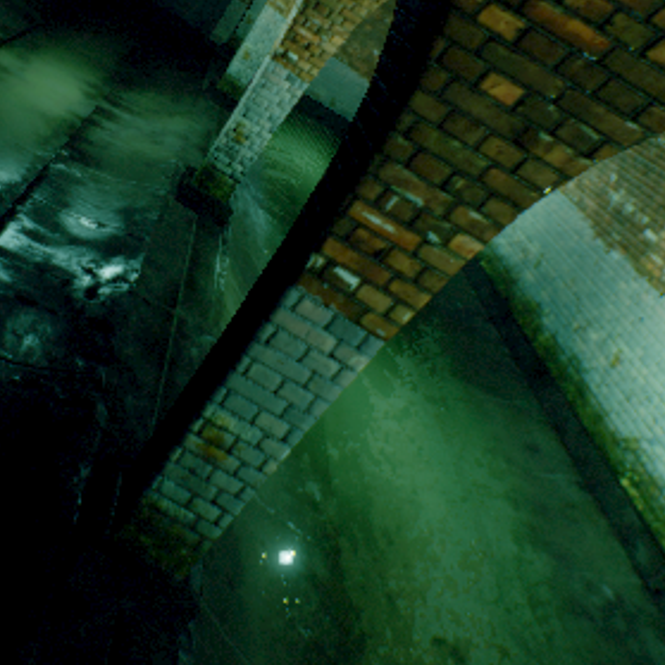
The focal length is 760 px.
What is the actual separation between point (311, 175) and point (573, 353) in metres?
6.02

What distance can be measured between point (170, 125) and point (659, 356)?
6.47 meters

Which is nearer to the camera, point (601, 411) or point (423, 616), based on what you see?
point (423, 616)

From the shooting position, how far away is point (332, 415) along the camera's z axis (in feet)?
25.0

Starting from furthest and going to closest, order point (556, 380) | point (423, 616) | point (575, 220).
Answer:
point (575, 220)
point (556, 380)
point (423, 616)

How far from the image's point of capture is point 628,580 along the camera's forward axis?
306 inches

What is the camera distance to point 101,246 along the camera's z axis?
6.62 metres

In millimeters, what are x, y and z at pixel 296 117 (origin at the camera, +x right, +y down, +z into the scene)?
(-842, -5098, 17708)

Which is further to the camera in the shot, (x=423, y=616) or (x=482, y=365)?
(x=482, y=365)

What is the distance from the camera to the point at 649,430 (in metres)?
8.71

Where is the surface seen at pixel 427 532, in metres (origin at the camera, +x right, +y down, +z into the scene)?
(0.69, 1.56, 7.13)

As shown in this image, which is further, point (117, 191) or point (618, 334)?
point (618, 334)

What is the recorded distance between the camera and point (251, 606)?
4743 millimetres

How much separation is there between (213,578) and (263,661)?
0.51 metres

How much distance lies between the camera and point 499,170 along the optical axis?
9.32ft

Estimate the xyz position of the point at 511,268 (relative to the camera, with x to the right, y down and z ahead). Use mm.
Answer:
(2533, -1075, 12197)

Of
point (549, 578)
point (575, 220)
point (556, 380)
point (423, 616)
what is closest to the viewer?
point (423, 616)

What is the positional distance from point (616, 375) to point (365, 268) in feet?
22.9

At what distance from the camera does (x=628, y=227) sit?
404 inches

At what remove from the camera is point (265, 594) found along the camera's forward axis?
496 cm

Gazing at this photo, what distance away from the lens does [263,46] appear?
12.0 m

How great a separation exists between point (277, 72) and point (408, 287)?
16.5ft

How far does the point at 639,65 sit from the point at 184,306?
14.6 ft
